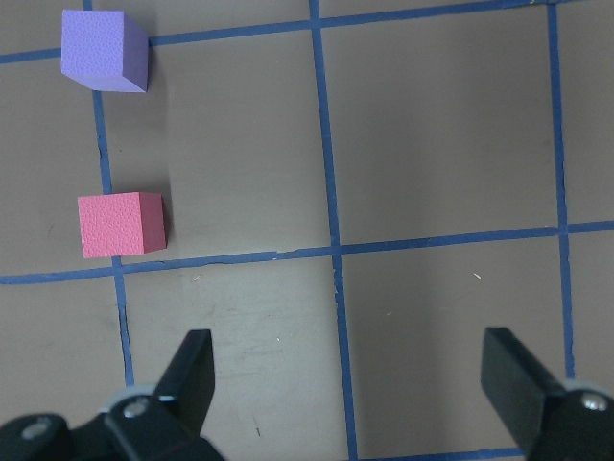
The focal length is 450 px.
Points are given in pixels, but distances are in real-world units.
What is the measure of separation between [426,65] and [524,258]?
0.228 meters

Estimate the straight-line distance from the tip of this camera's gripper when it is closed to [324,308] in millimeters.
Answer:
330

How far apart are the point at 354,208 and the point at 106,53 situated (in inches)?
11.08

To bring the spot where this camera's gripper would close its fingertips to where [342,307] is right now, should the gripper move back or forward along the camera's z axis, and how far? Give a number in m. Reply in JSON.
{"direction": "forward", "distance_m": 0.326}

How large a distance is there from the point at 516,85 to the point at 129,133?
411 millimetres

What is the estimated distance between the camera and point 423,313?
0.483 meters

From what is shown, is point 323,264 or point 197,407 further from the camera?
point 323,264

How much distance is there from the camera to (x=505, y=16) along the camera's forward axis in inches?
18.11

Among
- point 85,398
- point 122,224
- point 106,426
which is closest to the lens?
point 106,426

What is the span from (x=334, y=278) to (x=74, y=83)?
0.348m

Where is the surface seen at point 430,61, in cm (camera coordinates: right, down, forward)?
(12.0, -17.3, 46.6)

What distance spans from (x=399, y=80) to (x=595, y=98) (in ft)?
0.666

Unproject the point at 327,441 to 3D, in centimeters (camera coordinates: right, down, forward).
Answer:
(1.4, 23.5, 49.6)

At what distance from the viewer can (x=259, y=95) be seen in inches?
18.65

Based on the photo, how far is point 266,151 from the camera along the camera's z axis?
477 millimetres

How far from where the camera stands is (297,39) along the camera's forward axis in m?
0.469

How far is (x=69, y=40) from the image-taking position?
0.413 metres

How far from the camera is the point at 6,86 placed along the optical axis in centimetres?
48.1

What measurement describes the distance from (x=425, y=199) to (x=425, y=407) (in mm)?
227

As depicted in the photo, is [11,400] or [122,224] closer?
[122,224]

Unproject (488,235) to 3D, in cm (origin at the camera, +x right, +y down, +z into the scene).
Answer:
(18.4, 0.8, 47.5)

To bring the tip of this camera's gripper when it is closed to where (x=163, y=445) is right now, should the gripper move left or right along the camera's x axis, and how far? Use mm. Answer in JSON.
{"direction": "left", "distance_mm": 39}

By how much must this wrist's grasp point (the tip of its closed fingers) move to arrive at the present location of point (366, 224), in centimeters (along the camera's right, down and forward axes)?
(4.4, -4.3, 32.0)

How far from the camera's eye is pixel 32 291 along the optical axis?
1.622 feet

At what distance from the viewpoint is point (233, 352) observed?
493mm

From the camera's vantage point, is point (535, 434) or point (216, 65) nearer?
point (535, 434)

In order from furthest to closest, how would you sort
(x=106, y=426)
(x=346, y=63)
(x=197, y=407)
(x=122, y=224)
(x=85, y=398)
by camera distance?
1. (x=85, y=398)
2. (x=346, y=63)
3. (x=122, y=224)
4. (x=197, y=407)
5. (x=106, y=426)
